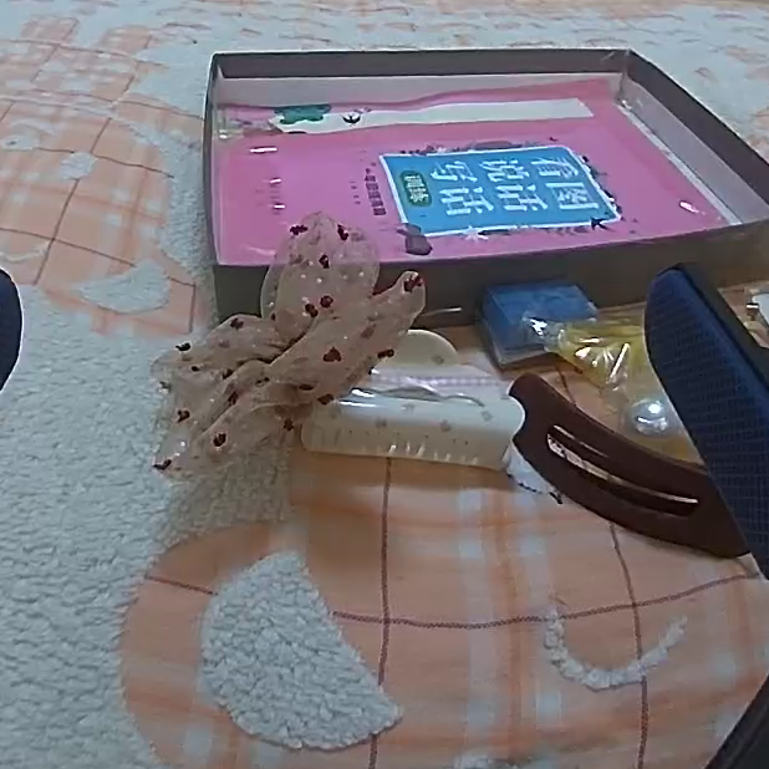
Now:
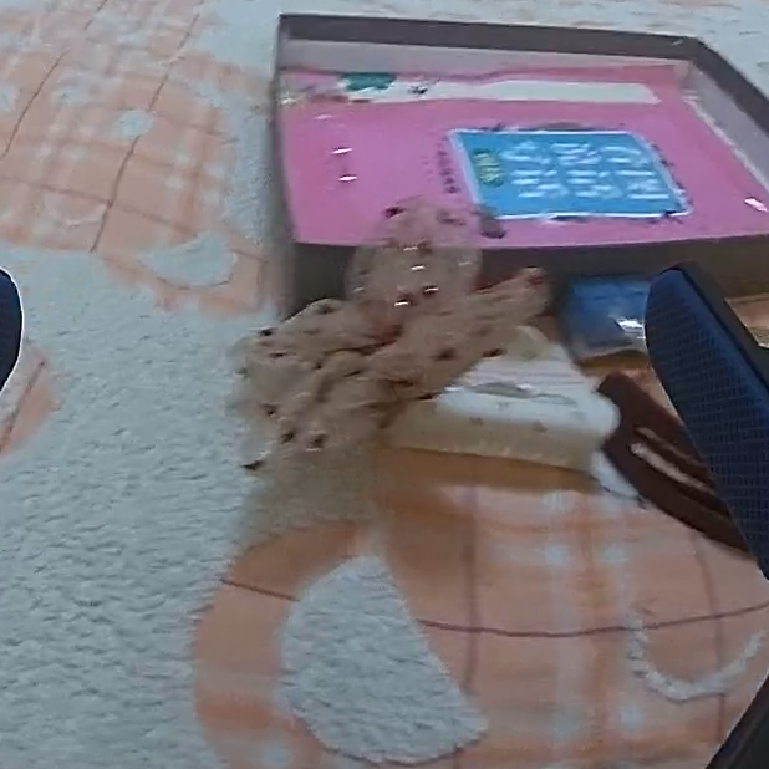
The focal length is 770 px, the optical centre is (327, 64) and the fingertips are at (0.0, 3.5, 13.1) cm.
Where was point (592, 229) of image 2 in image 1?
[518, 240]
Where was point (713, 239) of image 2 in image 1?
[642, 241]
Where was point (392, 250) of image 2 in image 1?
[297, 266]
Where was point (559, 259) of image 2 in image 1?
[477, 269]
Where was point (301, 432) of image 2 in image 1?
[204, 432]
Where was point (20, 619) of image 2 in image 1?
out of view
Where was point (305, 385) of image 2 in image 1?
[216, 392]
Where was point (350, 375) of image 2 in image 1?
[256, 382]
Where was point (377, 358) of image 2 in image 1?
[278, 365]
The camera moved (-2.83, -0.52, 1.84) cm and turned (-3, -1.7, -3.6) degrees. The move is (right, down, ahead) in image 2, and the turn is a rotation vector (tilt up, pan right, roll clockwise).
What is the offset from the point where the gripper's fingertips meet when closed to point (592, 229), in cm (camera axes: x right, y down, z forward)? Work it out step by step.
Match in image 1: (518, 240)
Lens distortion: too large to triangulate
Depth ≈ 36.0 cm
Right of the camera ≈ 13.2 cm
Down from the camera ≈ 8.2 cm
From the fingertips = (right, down, depth) - fingertips = (13.2, 8.2, 36.0) - (0.0, 3.5, 13.1) = (13.2, 4.7, 22.9) cm
Between the fingers? no
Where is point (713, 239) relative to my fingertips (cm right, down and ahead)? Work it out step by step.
Match in image 1: (642, 241)
Lens distortion: too large to triangulate
Depth ≈ 29.6 cm
Right of the camera ≈ 16.7 cm
Down from the camera ≈ 7.6 cm
From the fingertips = (right, down, depth) - fingertips = (16.7, 7.6, 29.6) - (0.0, 3.5, 13.1) = (16.7, 4.1, 16.5) cm
Between the fingers? no
